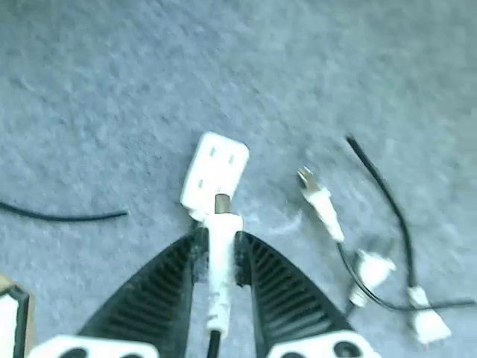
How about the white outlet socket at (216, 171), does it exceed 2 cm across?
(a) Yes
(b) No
a
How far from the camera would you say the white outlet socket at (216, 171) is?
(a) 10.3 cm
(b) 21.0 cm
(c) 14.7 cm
b
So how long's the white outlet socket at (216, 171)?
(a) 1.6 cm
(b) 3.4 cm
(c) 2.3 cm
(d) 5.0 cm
d
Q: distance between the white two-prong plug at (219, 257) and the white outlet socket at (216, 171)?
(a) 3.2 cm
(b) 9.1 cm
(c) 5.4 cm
b
